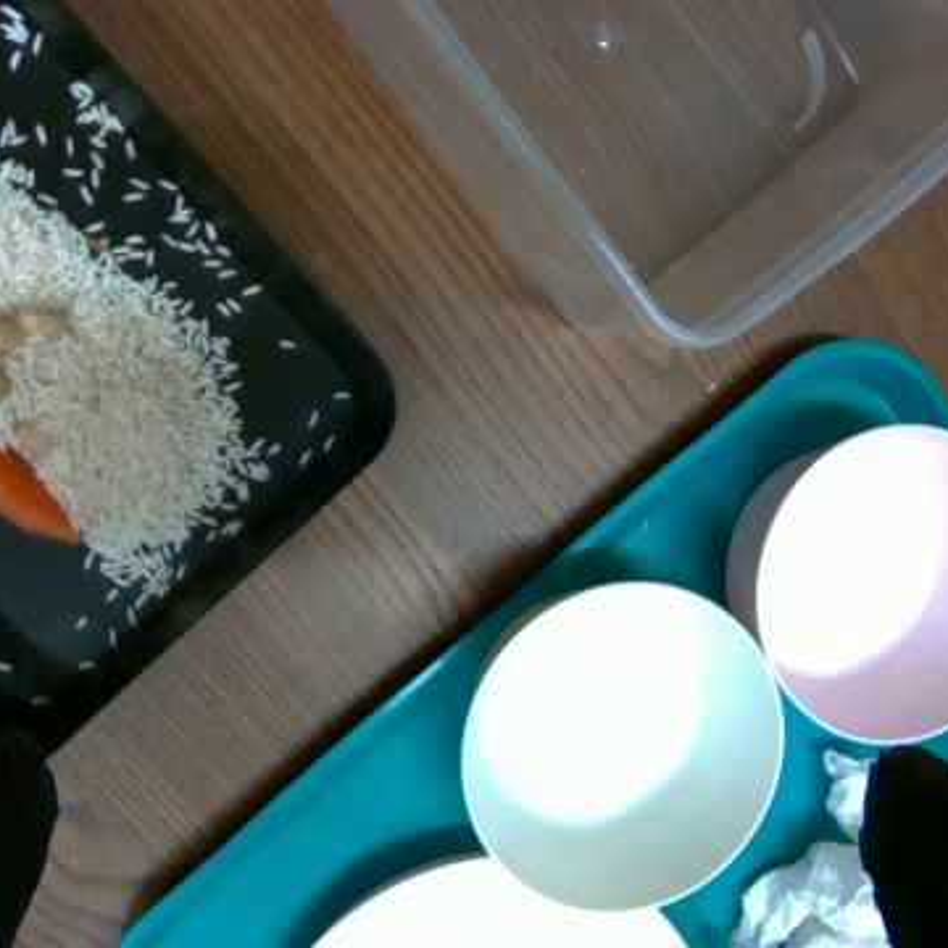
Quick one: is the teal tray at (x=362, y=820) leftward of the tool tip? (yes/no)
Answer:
Yes.
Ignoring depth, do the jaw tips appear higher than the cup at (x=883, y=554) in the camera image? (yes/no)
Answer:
No.
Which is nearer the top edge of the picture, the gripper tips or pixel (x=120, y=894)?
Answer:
The gripper tips.
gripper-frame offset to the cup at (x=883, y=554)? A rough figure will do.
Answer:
Right by 172 mm, down by 109 mm, forward by 227 mm.
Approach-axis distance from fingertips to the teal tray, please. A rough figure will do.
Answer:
Around 167 mm.
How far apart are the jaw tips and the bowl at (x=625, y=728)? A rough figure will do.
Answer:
Around 264 mm.
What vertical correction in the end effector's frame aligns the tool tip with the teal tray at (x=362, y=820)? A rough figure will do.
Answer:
Down by 193 mm.
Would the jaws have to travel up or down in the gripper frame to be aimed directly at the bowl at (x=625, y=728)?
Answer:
Down.
